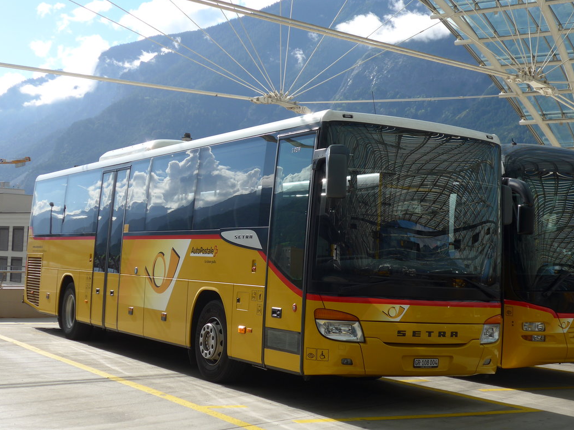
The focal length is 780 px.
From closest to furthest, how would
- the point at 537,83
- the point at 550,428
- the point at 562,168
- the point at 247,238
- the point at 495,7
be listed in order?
the point at 550,428 < the point at 247,238 < the point at 562,168 < the point at 537,83 < the point at 495,7

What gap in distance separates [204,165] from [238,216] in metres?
1.38

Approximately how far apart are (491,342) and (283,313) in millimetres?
2337

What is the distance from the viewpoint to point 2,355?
39.0ft

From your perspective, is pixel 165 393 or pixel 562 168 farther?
pixel 562 168

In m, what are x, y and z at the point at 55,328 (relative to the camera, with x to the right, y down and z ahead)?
(-5.03, 2.47, 17.01)

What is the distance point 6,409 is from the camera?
25.2ft

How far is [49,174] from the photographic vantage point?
54.8ft

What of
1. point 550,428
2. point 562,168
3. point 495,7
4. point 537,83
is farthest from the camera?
point 495,7

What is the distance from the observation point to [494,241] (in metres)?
8.61

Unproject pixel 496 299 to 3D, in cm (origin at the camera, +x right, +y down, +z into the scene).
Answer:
(231, 93, 858)

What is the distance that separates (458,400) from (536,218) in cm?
263

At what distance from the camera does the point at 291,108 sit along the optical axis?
2265 cm

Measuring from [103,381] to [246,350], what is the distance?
204 centimetres

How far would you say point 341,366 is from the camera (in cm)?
768

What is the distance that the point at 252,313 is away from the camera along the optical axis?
8.78 m

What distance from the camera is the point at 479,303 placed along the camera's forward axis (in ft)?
27.5

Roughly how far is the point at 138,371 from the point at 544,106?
31.5 metres

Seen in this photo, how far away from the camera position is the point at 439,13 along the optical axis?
30121mm

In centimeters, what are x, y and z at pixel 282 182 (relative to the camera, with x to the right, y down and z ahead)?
(-5, -37, 866)

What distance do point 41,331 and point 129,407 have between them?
29.4 ft

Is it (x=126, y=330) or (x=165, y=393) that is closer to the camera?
(x=165, y=393)

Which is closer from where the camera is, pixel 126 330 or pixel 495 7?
pixel 126 330
